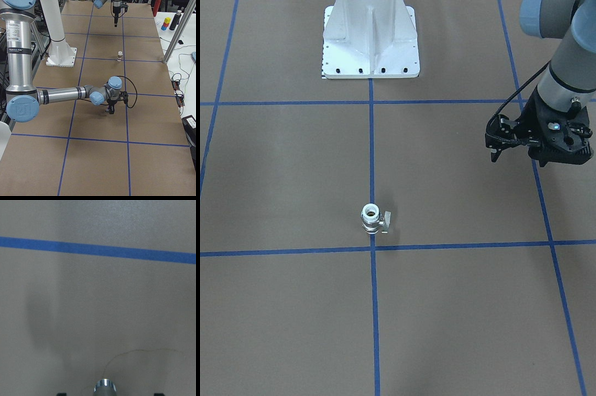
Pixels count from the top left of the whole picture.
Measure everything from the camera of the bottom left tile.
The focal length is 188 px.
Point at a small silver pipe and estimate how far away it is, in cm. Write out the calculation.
Pixel: (104, 387)
Endpoints: (94, 387), (115, 387)
Size in the image = 115 - 94 = 21 px
Real size ~ 2.1 cm
Depth = focal length * real size / size in the image = 188 * 2.1 / 21 = 18.8 cm
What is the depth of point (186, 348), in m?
0.184
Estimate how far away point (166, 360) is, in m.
0.185
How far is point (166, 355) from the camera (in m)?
0.185
